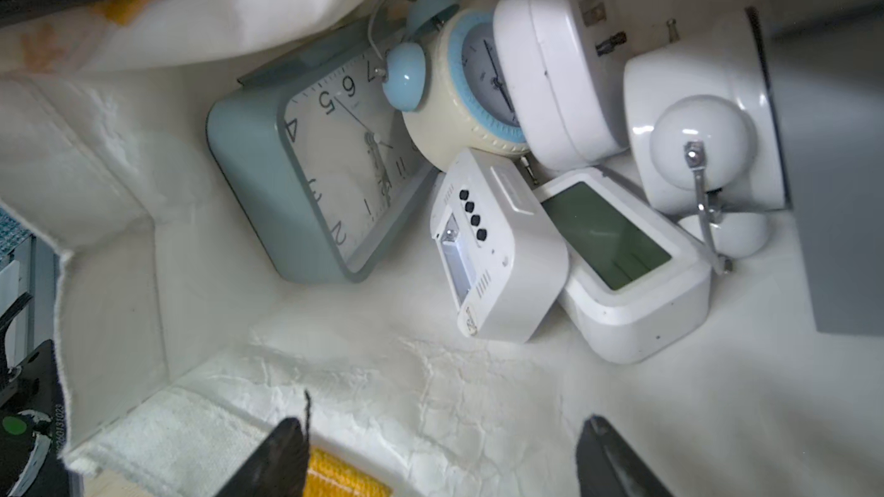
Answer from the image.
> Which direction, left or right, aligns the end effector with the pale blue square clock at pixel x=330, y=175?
The pale blue square clock at pixel x=330, y=175? left.
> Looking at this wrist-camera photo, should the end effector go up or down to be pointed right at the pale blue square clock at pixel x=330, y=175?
Looks like up.
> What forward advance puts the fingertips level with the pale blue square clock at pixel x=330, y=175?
Still 11.3 centimeters.
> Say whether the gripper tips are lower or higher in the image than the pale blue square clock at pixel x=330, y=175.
The gripper tips are lower in the image.
